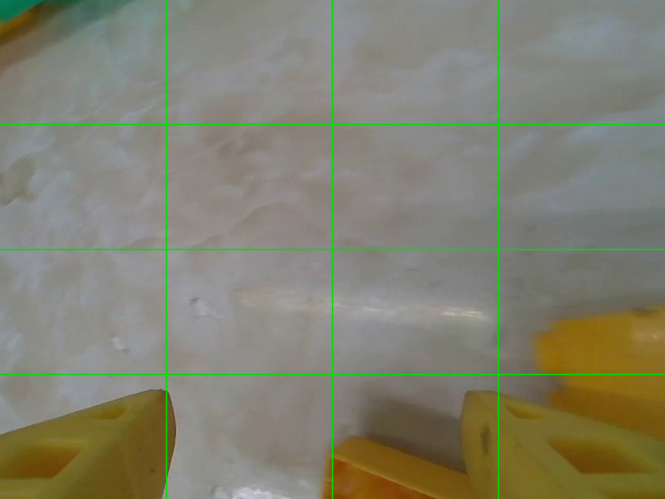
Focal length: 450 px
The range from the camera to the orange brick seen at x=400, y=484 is 0.118 meters.
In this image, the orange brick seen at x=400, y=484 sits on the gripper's right.
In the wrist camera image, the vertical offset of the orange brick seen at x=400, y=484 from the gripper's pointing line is 0.036 meters down.
